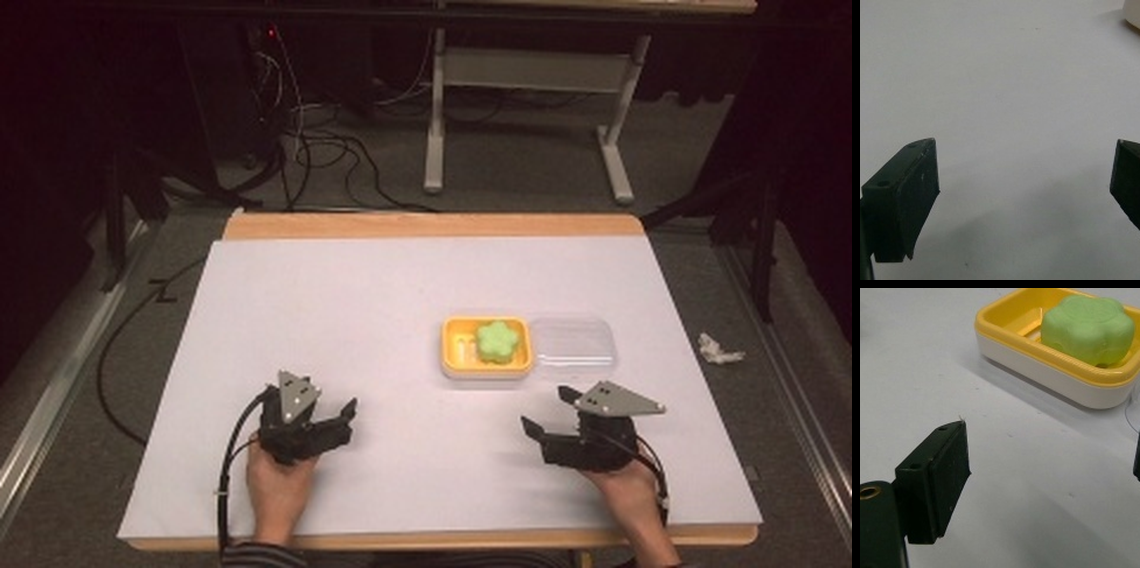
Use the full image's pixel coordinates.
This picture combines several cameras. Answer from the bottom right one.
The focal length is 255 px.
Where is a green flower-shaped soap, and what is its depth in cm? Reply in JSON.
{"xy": [1086, 328], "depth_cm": 16.3}
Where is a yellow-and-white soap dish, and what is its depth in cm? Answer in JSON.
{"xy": [1040, 364], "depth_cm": 17.0}
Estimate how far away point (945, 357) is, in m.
0.222
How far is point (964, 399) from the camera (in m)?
0.188
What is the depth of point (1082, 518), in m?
0.130
